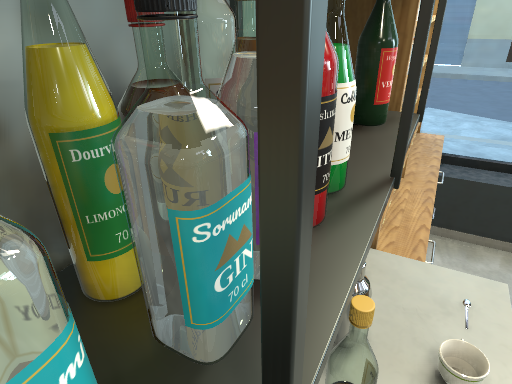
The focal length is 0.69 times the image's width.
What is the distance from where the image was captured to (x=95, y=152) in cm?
26.8

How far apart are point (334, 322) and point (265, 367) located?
0.537 feet

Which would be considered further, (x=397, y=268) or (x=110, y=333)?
(x=397, y=268)

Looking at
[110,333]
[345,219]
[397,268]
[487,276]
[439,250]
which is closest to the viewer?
[110,333]

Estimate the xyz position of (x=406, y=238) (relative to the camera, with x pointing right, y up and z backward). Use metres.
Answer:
(0.561, -0.173, -1.325)

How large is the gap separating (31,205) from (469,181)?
9.107 feet

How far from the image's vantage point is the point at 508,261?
2497 millimetres

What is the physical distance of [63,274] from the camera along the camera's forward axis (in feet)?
1.210

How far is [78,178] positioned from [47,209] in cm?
13.2

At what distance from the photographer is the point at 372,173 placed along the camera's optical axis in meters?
0.571

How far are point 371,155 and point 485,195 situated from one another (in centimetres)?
234.6

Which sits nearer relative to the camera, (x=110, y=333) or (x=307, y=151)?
(x=307, y=151)

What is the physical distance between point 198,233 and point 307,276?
0.090m

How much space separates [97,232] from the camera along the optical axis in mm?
294

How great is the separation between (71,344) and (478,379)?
2.520 ft

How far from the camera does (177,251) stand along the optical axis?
220 millimetres

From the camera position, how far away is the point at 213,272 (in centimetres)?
23.1

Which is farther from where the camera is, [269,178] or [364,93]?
[364,93]

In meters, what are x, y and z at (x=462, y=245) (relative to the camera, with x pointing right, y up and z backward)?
(1.551, -0.402, -2.669)

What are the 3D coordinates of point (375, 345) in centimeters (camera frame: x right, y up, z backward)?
(26.9, -34.5, -80.0)

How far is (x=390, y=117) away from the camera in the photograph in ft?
2.763

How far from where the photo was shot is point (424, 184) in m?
1.710

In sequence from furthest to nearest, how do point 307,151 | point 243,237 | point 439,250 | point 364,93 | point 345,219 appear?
point 439,250, point 364,93, point 345,219, point 243,237, point 307,151
